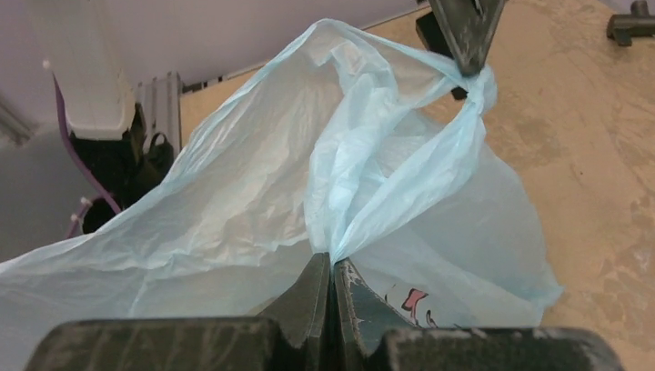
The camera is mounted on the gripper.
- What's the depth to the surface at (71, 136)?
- Approximately 432 millimeters
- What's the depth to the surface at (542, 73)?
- Approximately 549 millimeters
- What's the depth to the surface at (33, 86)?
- Approximately 702 millimeters
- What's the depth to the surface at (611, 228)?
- Approximately 395 millimeters
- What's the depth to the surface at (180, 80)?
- Approximately 767 millimeters
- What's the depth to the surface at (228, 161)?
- Approximately 250 millimeters
